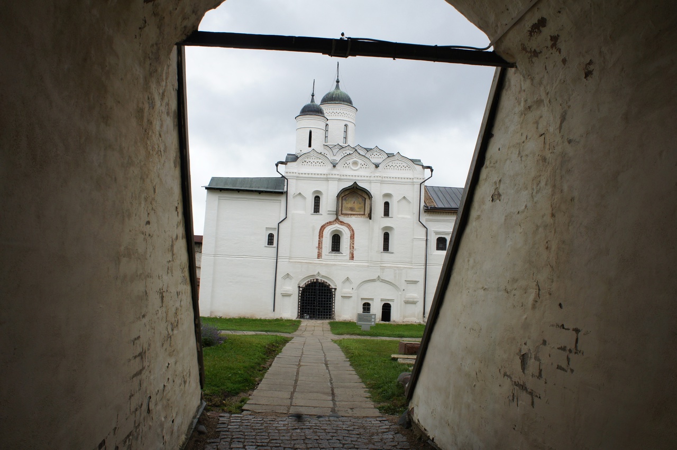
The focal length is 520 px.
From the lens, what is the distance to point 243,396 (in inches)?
274

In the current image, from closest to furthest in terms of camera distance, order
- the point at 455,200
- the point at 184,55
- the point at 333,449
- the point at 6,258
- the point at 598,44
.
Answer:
1. the point at 6,258
2. the point at 598,44
3. the point at 184,55
4. the point at 333,449
5. the point at 455,200

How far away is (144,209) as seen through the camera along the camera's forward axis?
335 centimetres

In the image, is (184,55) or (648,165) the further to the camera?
(184,55)

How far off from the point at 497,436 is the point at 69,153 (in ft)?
10.4

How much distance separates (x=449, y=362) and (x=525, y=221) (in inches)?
68.9

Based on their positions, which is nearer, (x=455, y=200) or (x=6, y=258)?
(x=6, y=258)

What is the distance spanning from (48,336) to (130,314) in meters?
1.02

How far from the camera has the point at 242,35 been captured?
3.61 m

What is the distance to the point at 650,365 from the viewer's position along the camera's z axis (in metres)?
2.22

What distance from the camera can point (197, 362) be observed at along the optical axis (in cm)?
536

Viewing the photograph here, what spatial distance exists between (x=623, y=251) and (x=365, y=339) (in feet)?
48.6

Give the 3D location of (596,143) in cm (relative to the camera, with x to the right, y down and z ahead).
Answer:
(135, -43, 274)

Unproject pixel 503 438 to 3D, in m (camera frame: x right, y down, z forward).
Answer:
(1.11, 1.43, 3.51)

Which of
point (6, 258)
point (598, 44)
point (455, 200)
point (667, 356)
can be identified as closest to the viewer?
point (6, 258)

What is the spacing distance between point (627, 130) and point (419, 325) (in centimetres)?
2439

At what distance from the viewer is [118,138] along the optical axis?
2.80m

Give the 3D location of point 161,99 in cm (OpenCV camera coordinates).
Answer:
(-123, -87, 364)

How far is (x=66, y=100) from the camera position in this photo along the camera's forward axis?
2146 millimetres

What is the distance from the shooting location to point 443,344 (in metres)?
4.96

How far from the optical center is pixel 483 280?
165 inches

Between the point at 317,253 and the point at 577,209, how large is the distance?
2445cm

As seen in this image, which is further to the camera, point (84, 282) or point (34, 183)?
point (84, 282)
